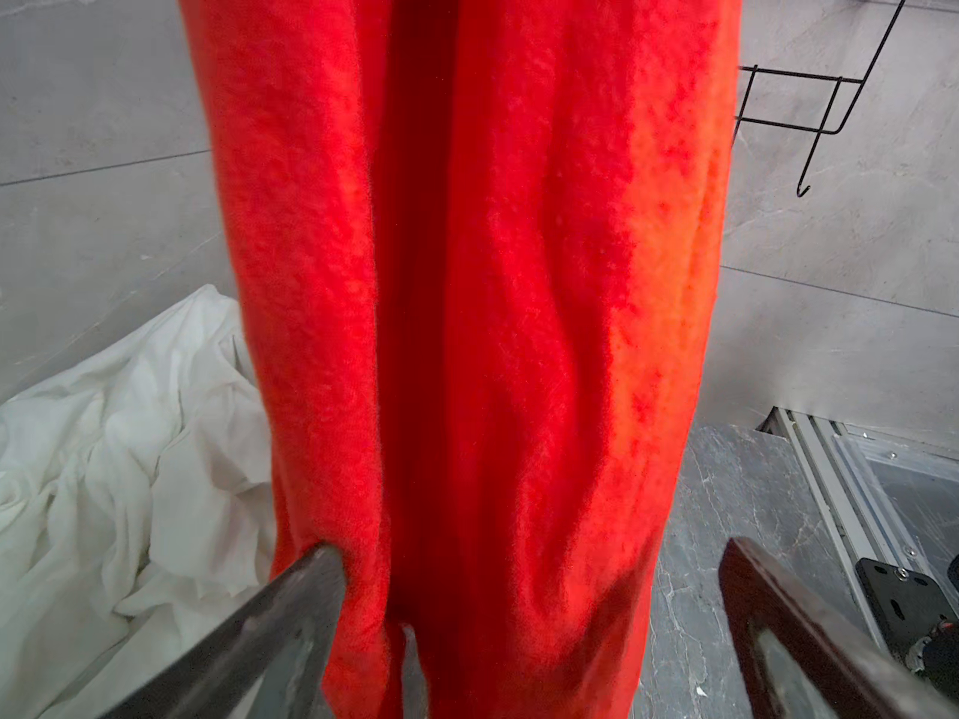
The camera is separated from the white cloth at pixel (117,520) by 248 mm.
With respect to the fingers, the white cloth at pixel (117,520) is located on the left.
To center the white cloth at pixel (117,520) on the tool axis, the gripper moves 254 mm left and 114 mm down.
